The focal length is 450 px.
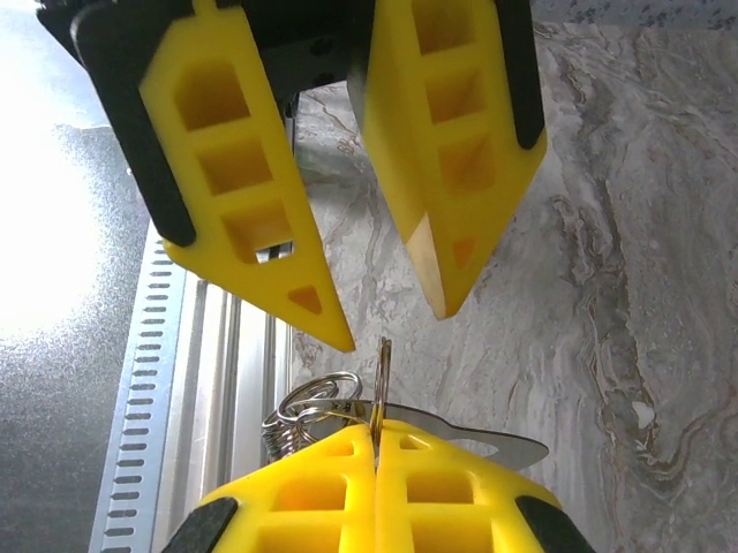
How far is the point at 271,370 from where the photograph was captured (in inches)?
14.25

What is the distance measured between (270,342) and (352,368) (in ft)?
0.23

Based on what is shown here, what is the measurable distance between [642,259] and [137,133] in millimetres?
483

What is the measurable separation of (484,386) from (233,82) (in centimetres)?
33.9

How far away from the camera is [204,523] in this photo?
2.31 inches

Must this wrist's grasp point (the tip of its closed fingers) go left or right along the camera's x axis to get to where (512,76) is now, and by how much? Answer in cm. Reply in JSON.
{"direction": "right", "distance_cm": 2.5}

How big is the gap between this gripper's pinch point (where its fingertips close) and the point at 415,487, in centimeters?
2.2

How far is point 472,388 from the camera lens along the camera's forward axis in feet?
1.21

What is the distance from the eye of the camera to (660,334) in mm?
407

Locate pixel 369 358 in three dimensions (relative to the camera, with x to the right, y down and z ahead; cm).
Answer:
(-0.1, 6.8, 37.2)

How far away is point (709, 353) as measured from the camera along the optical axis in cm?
40.4

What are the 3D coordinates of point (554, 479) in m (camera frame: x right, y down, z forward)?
(0.140, 0.155, 0.342)

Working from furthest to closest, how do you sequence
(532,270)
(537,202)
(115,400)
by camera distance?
(537,202) > (532,270) > (115,400)

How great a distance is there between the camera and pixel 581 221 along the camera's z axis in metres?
0.46

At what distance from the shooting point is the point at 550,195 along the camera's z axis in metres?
0.47

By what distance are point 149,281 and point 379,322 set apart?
20.2 centimetres

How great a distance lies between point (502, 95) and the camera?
8.2 centimetres

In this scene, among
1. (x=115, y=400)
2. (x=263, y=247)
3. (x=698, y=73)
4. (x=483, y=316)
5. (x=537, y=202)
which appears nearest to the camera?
(x=263, y=247)

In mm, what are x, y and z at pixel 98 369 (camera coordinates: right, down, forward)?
(-213, 72, 350)

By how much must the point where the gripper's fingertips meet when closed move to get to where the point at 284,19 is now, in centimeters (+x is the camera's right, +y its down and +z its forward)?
(-2.1, -9.5, 1.0)

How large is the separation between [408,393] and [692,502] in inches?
9.15

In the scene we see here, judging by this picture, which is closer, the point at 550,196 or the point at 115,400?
the point at 115,400

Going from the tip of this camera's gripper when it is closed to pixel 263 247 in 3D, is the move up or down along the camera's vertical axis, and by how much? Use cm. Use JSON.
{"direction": "up", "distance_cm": 4.2}

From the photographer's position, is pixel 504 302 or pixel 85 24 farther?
pixel 504 302

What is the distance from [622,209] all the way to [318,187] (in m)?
0.32

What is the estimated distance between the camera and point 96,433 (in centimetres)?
32.8
